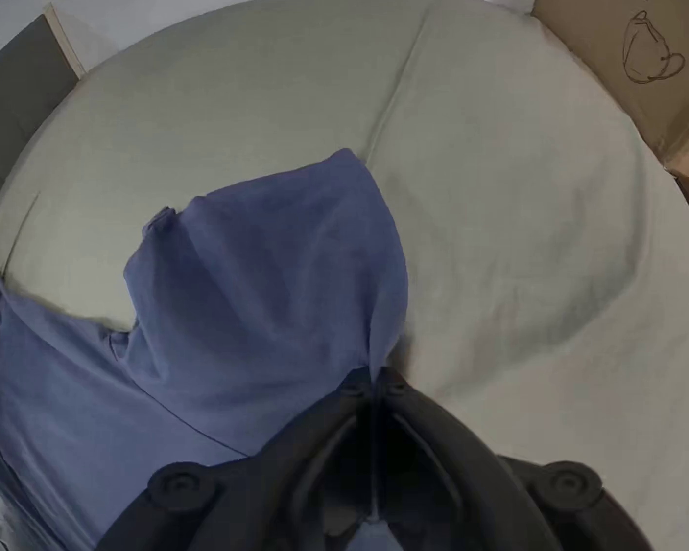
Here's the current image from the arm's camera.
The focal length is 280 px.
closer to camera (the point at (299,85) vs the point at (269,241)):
the point at (269,241)
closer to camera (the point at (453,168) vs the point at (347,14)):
the point at (453,168)
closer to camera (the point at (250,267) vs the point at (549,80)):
the point at (250,267)
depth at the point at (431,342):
13.7 cm
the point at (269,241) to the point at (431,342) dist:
10.5 cm
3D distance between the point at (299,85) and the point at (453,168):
17.6 cm
